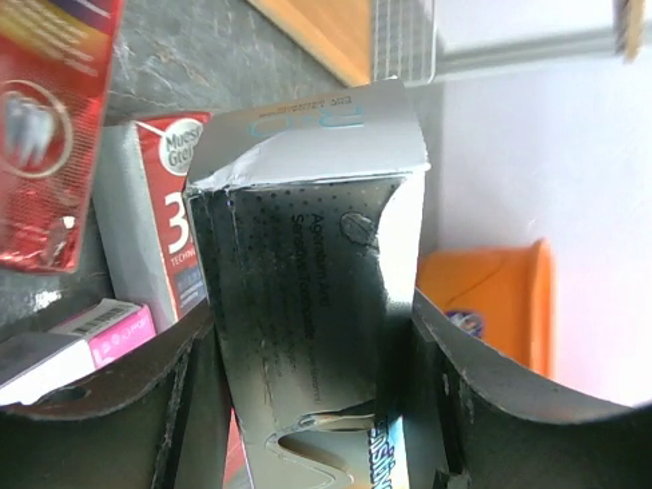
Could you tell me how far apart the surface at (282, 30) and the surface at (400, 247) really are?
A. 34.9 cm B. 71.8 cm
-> A. 34.9 cm
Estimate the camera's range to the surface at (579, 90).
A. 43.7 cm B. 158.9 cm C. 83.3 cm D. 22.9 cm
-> C. 83.3 cm
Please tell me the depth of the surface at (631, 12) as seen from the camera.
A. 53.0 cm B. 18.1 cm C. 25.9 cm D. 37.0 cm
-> D. 37.0 cm
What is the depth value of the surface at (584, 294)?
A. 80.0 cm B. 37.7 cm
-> A. 80.0 cm
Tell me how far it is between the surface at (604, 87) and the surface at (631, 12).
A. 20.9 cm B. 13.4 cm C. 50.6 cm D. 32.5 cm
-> C. 50.6 cm
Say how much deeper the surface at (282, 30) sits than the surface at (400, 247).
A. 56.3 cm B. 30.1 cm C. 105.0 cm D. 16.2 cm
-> B. 30.1 cm
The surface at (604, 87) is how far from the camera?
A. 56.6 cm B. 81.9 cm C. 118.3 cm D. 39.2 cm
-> B. 81.9 cm
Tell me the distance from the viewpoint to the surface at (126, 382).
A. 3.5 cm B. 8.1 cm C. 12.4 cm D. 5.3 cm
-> B. 8.1 cm
